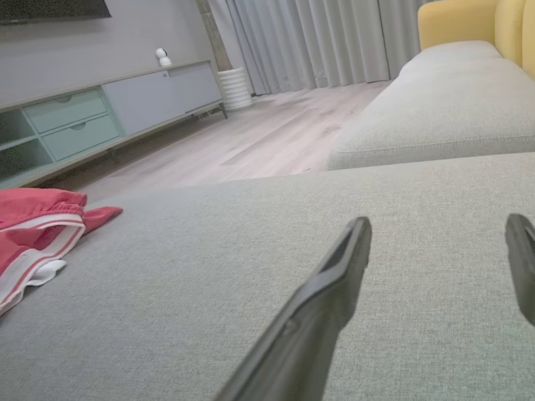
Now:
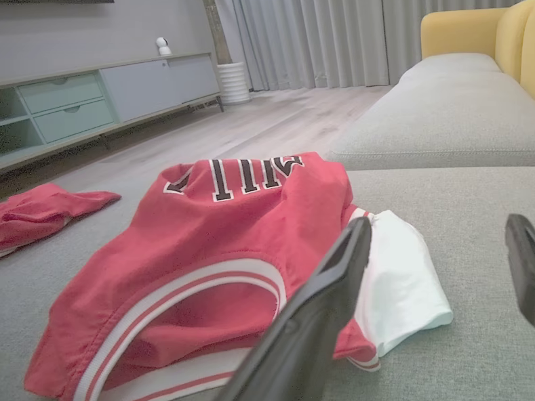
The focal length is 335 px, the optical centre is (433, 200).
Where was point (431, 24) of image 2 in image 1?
[428, 14]
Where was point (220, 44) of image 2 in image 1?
[219, 51]
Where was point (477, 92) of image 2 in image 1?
[478, 79]
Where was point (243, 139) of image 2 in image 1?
[247, 144]
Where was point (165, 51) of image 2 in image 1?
[165, 61]
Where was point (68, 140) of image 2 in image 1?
[76, 157]
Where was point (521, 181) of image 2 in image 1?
[528, 167]
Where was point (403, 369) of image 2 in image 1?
[411, 376]
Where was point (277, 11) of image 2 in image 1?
[273, 14]
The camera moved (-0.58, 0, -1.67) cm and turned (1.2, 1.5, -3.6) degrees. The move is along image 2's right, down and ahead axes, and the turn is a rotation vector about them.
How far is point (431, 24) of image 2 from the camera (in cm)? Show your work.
Match in image 1: (428, 14)
Lens distortion: small
Without the rotation = (428, 14) rotated by (-1.2, -1.5, 3.6) degrees = (431, 23)
Shift in y = 23 - 24 = -1 px, too small to triangulate
Depth: about 271.0 cm
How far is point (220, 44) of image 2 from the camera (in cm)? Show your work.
Match in image 1: (219, 51)
Lens distortion: small
Without the rotation = (219, 51) rotated by (-1.2, -1.5, 3.6) degrees = (218, 43)
Shift in x = 218 - 220 = -2 px, too small to triangulate
Depth: about 310.3 cm
